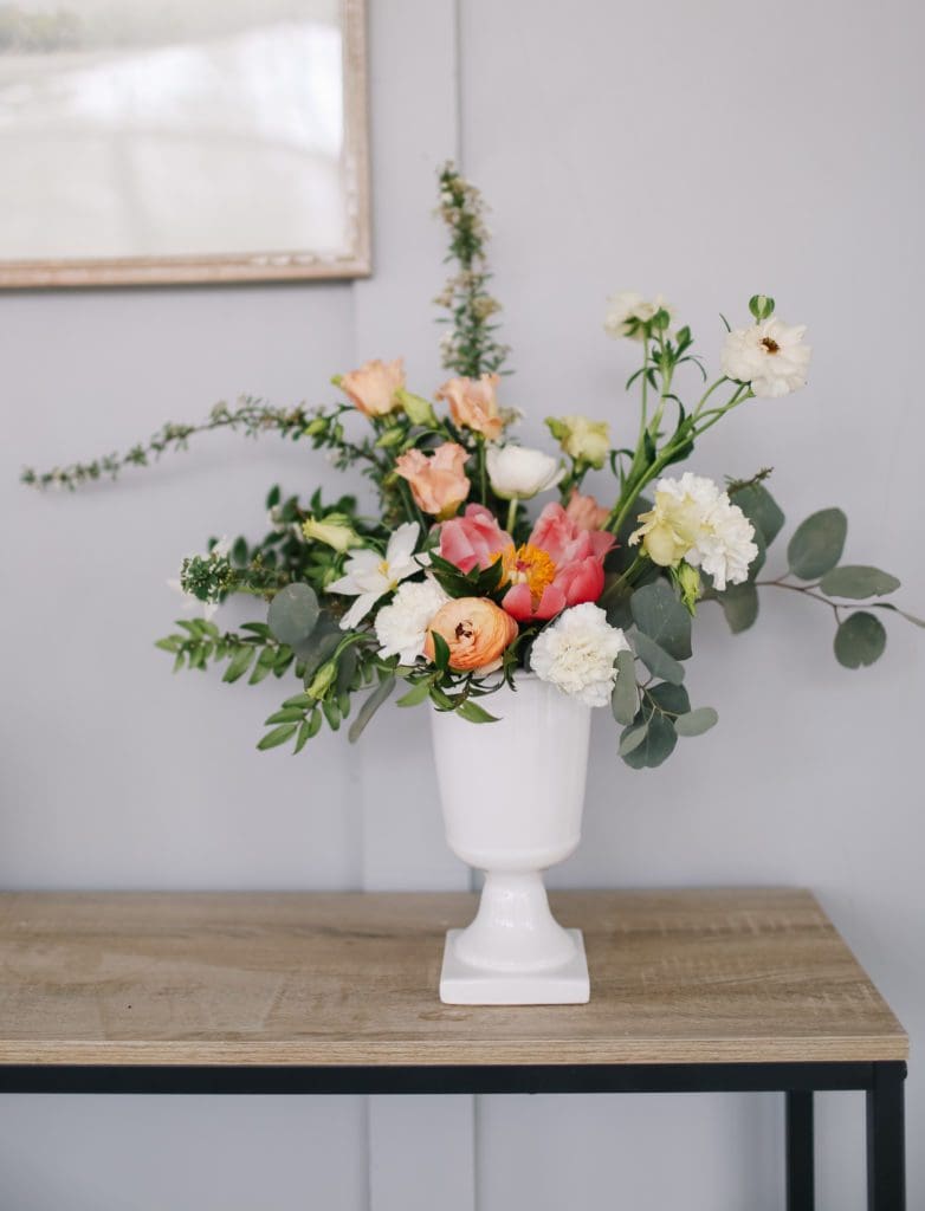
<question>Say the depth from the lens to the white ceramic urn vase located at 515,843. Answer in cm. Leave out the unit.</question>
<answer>115.6</answer>
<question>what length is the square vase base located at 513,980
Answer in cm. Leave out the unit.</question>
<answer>9.9</answer>
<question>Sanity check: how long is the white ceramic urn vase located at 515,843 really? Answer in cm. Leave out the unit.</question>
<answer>22.3</answer>
